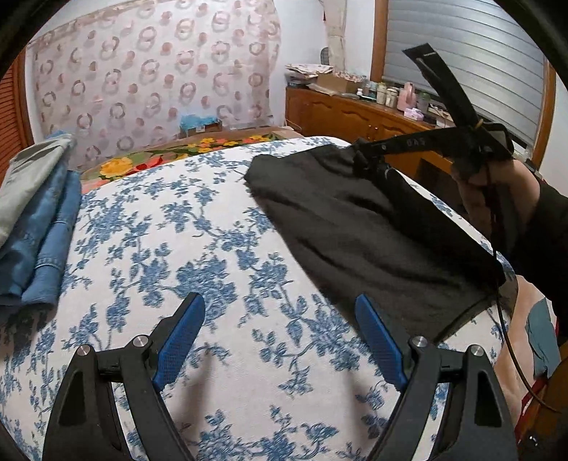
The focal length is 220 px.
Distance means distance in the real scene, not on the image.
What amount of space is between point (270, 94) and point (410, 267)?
6.825ft

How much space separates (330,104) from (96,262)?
5.718 feet

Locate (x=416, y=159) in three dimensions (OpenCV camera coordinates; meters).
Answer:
(0.770, -0.421, 1.098)

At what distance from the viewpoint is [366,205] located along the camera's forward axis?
228mm

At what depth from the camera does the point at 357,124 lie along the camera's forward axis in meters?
1.355

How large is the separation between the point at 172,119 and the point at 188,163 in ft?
5.440

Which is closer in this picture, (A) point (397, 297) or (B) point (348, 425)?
(B) point (348, 425)

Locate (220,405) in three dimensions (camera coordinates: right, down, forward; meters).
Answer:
(-0.036, 0.099, 0.096)

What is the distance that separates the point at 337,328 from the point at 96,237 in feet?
0.852

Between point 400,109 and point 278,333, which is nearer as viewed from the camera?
point 278,333

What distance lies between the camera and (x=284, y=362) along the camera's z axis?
0.397ft

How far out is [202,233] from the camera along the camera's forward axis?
203 mm

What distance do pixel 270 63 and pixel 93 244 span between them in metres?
2.055

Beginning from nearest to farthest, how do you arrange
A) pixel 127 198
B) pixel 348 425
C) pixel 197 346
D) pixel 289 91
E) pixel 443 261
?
pixel 348 425, pixel 197 346, pixel 443 261, pixel 127 198, pixel 289 91

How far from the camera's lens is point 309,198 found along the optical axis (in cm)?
23.2

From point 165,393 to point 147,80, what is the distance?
1976 mm

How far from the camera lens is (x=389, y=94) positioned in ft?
4.313

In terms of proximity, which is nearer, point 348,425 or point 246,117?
point 348,425

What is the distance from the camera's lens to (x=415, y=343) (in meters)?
0.066

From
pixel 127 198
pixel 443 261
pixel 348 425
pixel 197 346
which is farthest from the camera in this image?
pixel 127 198

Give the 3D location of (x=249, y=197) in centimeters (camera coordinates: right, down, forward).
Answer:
(-3.9, -3.7, 25.2)

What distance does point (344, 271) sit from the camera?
17.1 centimetres

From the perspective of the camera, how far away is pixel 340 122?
147.4 cm
